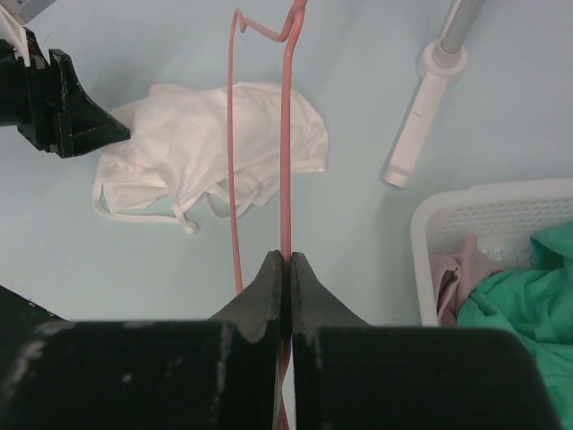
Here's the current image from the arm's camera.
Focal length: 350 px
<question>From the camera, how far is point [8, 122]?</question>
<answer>Close to 31.8 cm.</answer>
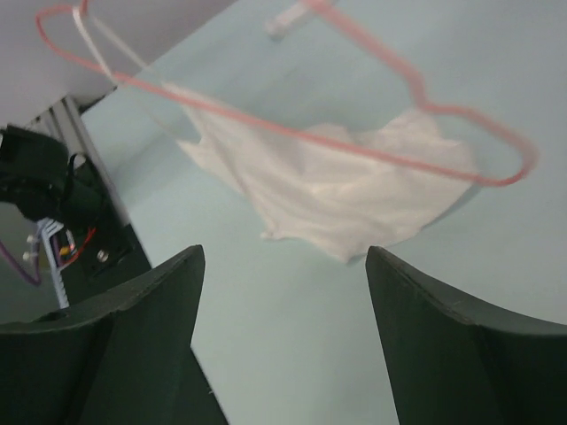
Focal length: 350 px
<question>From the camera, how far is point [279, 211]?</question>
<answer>Close to 41.8 cm.</answer>
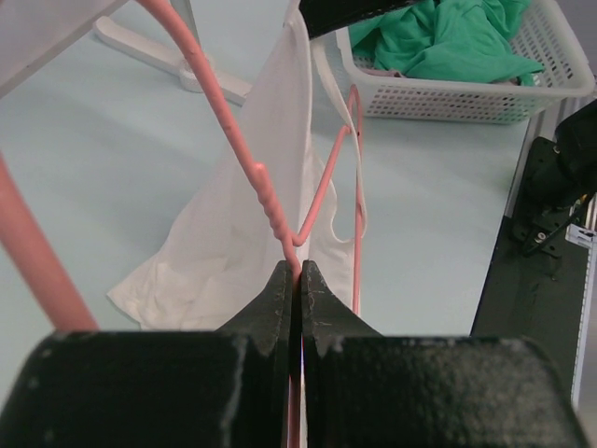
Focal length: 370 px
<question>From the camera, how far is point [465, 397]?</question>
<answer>Close to 3.1 cm.</answer>
